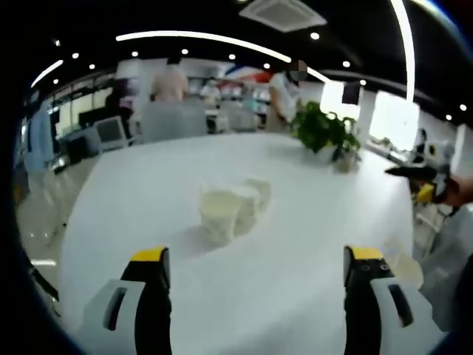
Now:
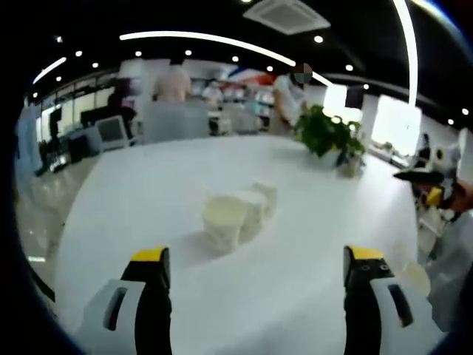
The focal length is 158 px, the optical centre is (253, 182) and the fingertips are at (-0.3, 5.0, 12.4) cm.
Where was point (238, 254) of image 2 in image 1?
[233, 247]
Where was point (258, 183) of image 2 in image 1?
[253, 178]
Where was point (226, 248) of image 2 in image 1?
[222, 240]
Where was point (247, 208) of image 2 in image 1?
[242, 202]
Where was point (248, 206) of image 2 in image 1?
[242, 200]
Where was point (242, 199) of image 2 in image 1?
[237, 194]
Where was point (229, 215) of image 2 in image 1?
[224, 208]
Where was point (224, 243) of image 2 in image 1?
[219, 235]
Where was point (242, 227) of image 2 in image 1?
[237, 220]
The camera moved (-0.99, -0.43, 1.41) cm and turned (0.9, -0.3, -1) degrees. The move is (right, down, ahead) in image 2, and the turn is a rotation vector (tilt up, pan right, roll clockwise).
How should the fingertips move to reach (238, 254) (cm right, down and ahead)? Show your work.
Same point in image 1: (233, 247)
Lens distortion: small
With the camera's turn undone = (233, 247) rotated by (-0.9, 0.3, 1) degrees = (233, 250)
Disparity in x = 233 - 238 = -5 px, too small to triangulate
Depth by eye ≈ 25.9 cm
Right of the camera ≈ -2.6 cm
Down from the camera ≈ 12.9 cm
From the fingertips = (right, down, depth) - fingertips = (-2.6, 12.9, 25.9) - (-0.3, 5.0, 12.4) = (-2.3, 7.9, 13.5) cm
If I closed now, would that point be between the fingertips? no
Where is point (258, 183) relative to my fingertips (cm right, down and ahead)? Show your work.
Same point in image 1: (253, 178)
Lens distortion: small
With the camera's turn undone = (253, 178) rotated by (-0.9, 0.3, 1) degrees = (254, 180)
Disparity in x = 254 - 258 = -4 px, too small to triangulate
Depth by eye ≈ 33.2 cm
Right of the camera = (x - centre x) · depth / focal length = (258 - 253) · 33.2 / 158 = 1.1 cm
Down from the camera = (y - centre y) · depth / focal length = (183 - 182) · 33.2 / 158 = 0.2 cm
From the fingertips = (right, down, depth) - fingertips = (1.1, 0.2, 33.2) - (-0.3, 5.0, 12.4) = (1.4, -4.8, 20.8) cm
If I closed now, would that point be between the fingertips? no
